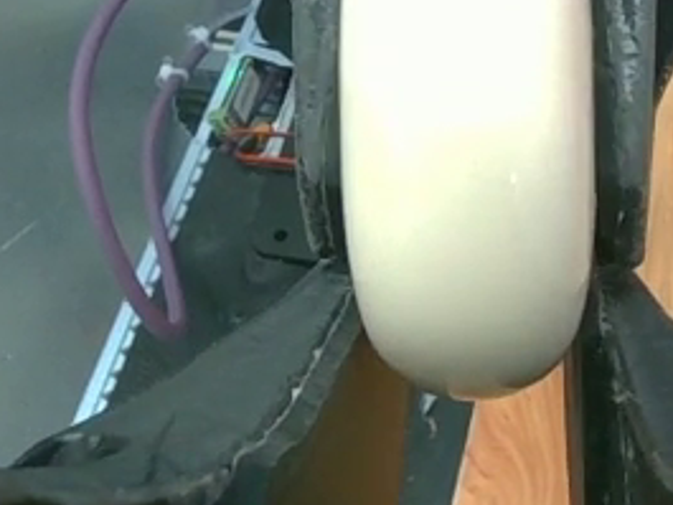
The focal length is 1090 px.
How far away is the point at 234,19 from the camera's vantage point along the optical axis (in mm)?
594

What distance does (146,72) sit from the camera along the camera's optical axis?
590 mm

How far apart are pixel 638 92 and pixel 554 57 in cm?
2.1

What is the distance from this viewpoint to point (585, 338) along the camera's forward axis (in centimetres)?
10.2

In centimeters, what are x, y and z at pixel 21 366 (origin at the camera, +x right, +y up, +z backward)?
(-13.5, -4.8, -52.3)

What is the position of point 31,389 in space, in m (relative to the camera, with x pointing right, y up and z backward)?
(-0.129, -0.058, -0.516)

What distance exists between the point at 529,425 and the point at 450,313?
38.1cm

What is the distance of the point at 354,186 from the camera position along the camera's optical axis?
0.096 meters

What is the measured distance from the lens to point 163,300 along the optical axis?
1.708 feet

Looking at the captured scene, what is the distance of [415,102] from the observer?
0.090 metres

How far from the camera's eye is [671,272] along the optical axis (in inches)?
18.93

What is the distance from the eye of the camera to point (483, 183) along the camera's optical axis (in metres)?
0.090

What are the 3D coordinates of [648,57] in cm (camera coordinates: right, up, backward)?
(3.2, 2.0, -10.8)

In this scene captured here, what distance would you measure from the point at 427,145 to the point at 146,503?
47mm

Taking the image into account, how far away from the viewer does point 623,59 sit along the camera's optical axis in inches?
4.21
